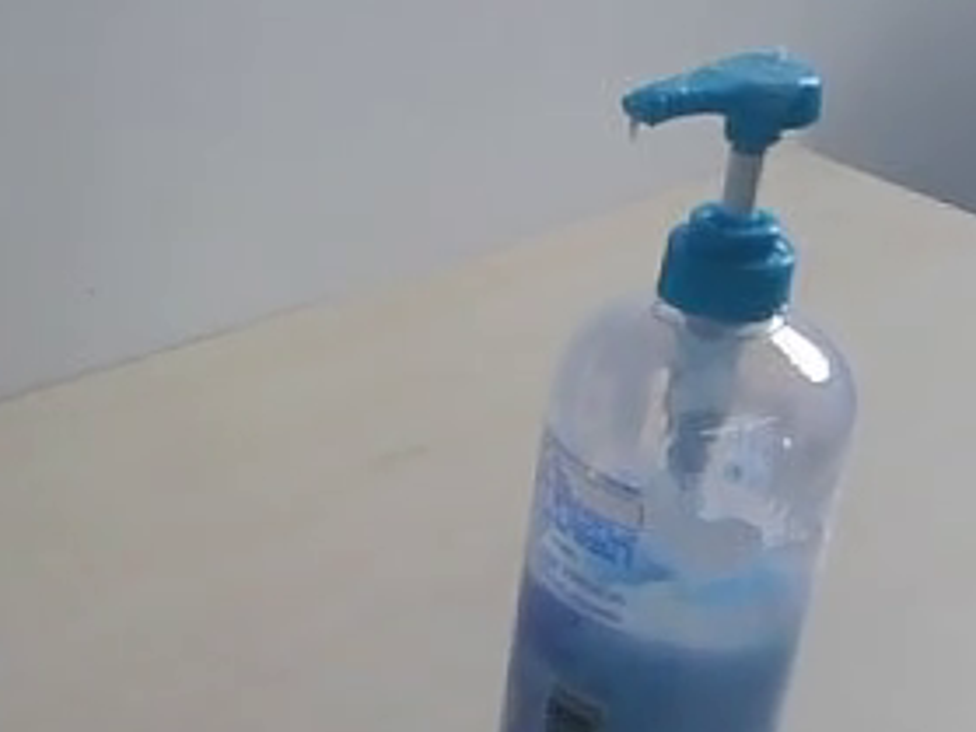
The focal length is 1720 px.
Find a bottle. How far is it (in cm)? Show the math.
Position in the image: (701, 408)
Edges: (542, 436), (830, 507)
Span in pixels = sqrt((830 - 542)**2 + (507 - 436)**2) = 297 px
Actual span ~ 8.1 cm
Distance = focal length * actual span / span in pixels = 1720 * 8.1 / 297 = 46.9 cm
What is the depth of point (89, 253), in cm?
78.3
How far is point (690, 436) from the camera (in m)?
0.465
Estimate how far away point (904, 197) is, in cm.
103.3
